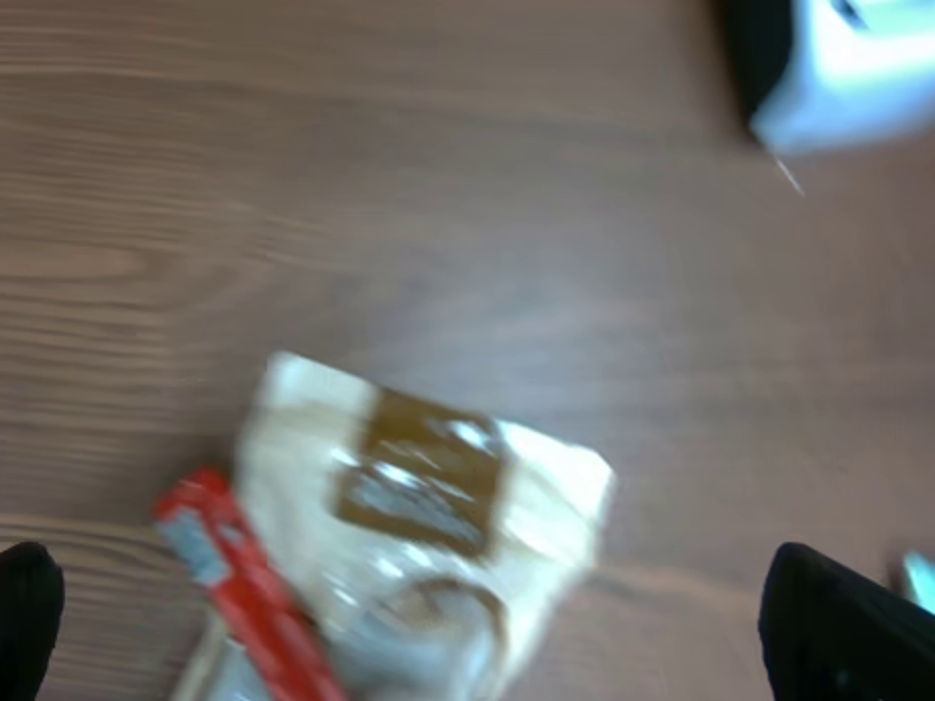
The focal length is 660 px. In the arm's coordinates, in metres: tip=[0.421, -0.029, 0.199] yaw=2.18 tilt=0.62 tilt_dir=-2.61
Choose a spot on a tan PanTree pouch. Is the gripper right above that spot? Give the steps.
Tan PanTree pouch: at (426, 510)
Spot straight below the gripper: (371, 501)
Gap right in the picture: about 0.022 m
Gap up in the picture: about -0.003 m
Picture right, in the arm's axes = (cos(yaw), sin(yaw)) = (cos(2.18), sin(2.18)) = (-0.572, 0.820)
Picture up, in the arm's axes = (-sin(yaw), cos(yaw)) = (-0.820, -0.572)
Move = gap right * picture right + gap up * picture up = 0.022 * (-0.572, 0.820) + (-0.003) * (-0.820, -0.572) = (-0.010, 0.020) m
Goal = tip + move = (0.421, -0.029) + (-0.010, 0.020) = (0.411, -0.009) m
Length of the move = sqrt((-0.010)^2 + 0.020^2) = 0.022 m
Lined up (within 0.02 m)? 0.022 >= 0.02, so no
